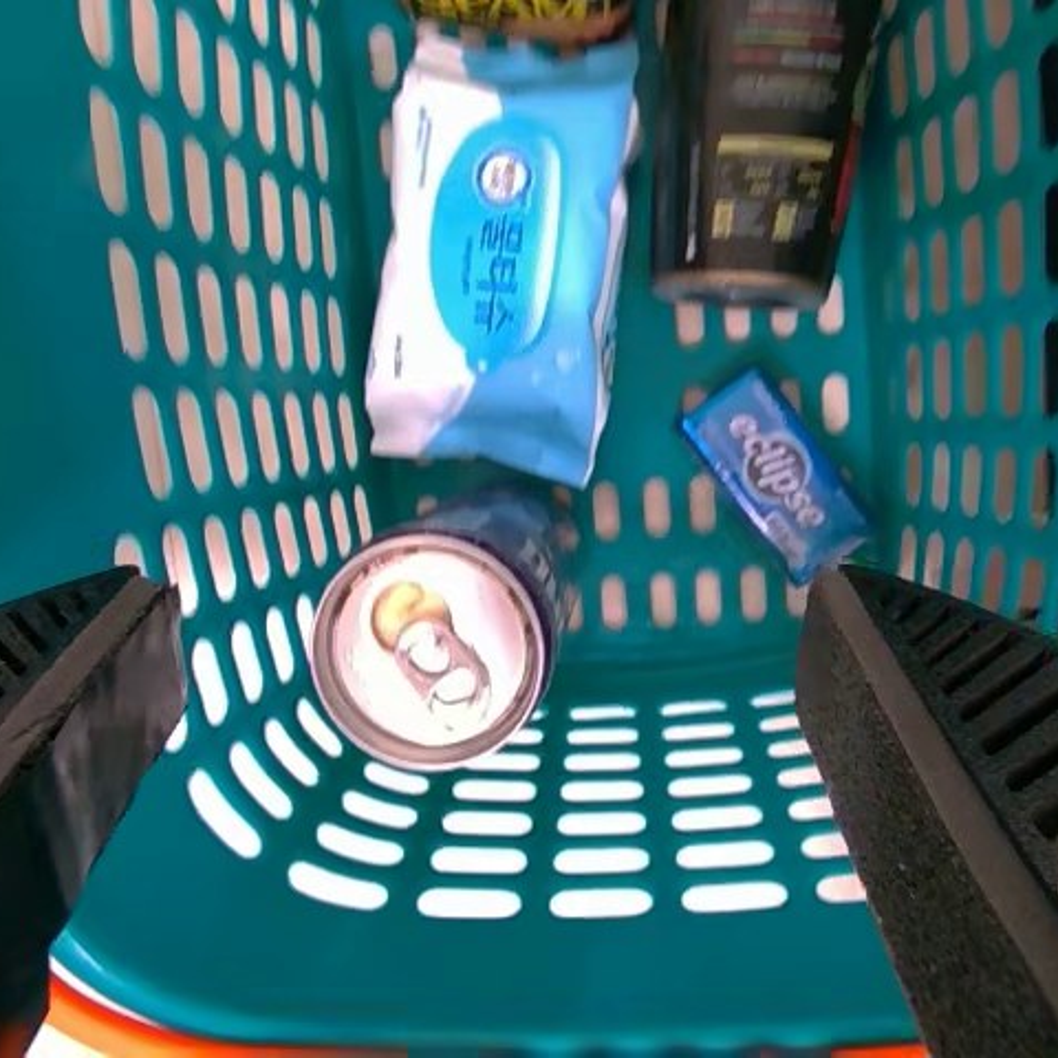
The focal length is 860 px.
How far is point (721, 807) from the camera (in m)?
0.253
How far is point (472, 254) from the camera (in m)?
0.284
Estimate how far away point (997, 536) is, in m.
0.254
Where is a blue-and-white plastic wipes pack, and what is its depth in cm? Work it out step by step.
Pixel: (512, 137)
Opposite edges: (481, 455), (522, 47)
Span in the image = √((522 − 481)² + (455 − 47)²) = 410 px
Actual span ≈ 14.3 cm
Depth = focal length × actual span / span in the image = 860 × 14.3 / 410 = 30.0 cm
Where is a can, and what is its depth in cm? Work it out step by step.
Pixel: (765, 89)
Opposite edges: (659, 141), (857, 156)
Span in the image = √((857 − 659)² + (156 − 141)²) = 199 px
Actual span ≈ 6.2 cm
Depth = focal length × actual span / span in the image = 860 × 6.2 / 199 = 26.8 cm
